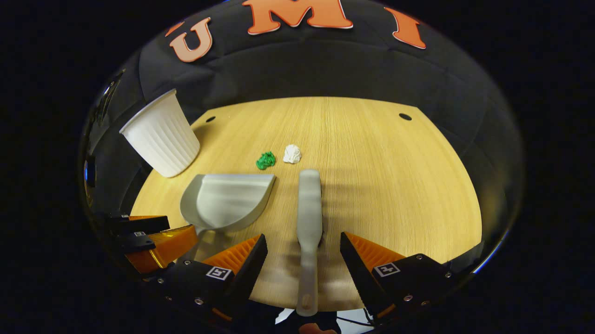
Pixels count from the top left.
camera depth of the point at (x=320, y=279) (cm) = 15.0
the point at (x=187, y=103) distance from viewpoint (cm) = 55.2
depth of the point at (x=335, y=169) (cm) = 27.7
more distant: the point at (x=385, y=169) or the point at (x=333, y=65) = point at (x=333, y=65)
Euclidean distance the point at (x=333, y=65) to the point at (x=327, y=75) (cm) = 5.4
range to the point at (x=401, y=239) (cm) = 16.5
